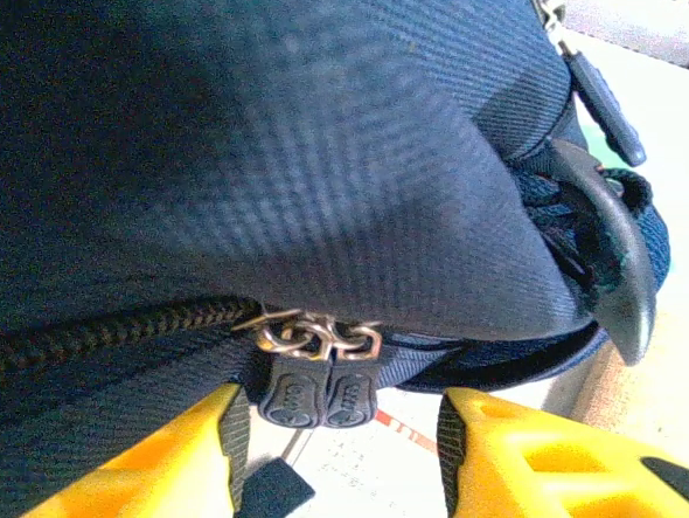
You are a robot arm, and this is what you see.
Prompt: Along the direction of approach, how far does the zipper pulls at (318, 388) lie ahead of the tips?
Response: roughly 7 mm

